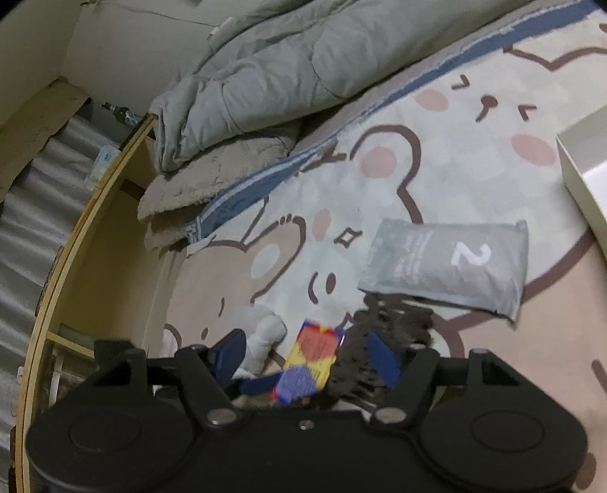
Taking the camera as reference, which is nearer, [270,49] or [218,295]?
[218,295]

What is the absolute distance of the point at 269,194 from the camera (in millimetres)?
481

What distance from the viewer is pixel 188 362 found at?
0.082 metres

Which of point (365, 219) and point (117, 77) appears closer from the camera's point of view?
point (365, 219)

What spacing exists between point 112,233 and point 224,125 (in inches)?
26.64

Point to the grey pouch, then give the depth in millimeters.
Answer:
(445, 265), 187 millimeters

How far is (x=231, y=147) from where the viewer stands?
0.560m

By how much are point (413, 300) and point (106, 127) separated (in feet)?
4.907

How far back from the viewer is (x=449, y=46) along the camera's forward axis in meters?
0.352

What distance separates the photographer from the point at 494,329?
156 millimetres

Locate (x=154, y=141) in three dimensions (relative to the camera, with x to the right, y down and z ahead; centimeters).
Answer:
(-51.3, -36.7, 84.9)

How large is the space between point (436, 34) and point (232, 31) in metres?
0.537

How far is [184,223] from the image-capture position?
26.50 inches

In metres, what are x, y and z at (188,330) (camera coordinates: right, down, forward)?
(-0.209, 0.148, 0.473)

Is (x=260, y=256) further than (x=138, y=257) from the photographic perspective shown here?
No

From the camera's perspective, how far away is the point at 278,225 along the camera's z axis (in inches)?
16.79

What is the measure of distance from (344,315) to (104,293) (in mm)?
909

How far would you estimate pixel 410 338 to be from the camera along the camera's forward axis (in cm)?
18.4
